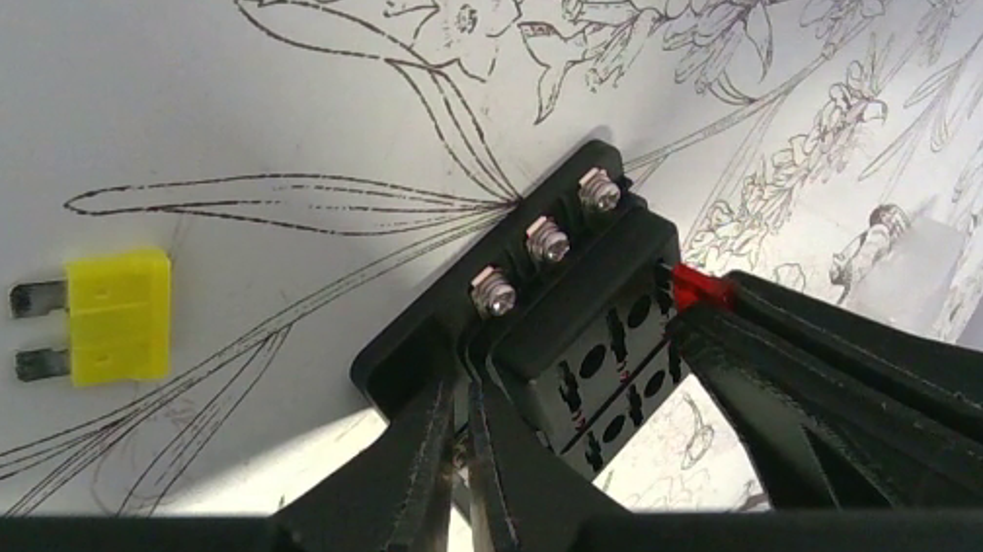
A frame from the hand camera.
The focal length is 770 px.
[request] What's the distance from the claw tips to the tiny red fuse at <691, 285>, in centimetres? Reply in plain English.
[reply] approx 5.8 cm
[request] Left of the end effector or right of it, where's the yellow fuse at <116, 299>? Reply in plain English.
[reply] The answer is left.
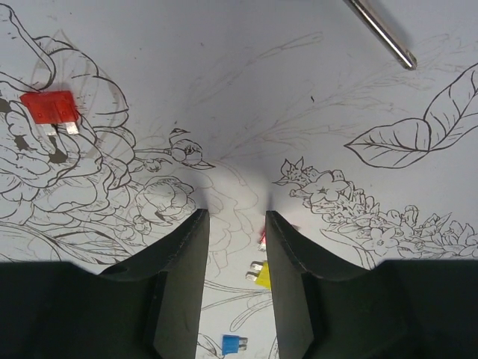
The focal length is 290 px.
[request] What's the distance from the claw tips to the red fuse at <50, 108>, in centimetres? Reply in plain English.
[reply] approx 9.1 cm
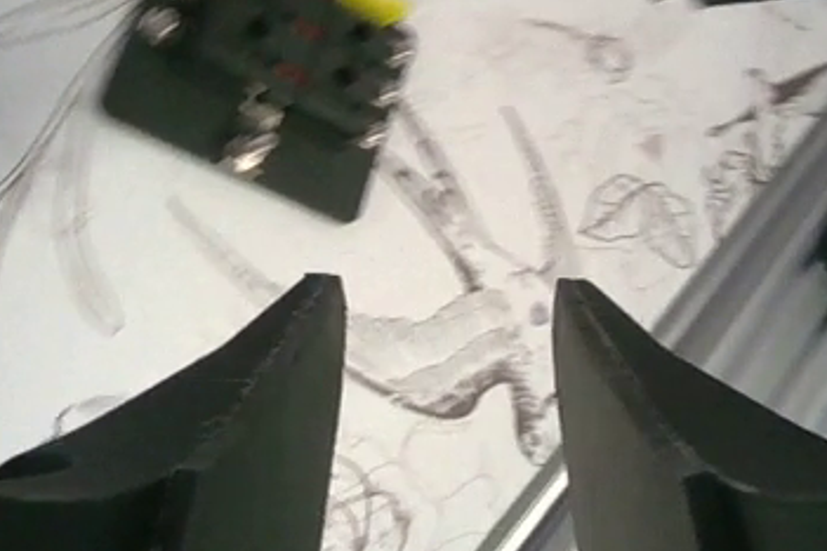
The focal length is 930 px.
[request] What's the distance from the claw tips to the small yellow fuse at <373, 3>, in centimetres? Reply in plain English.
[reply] approx 15.0 cm
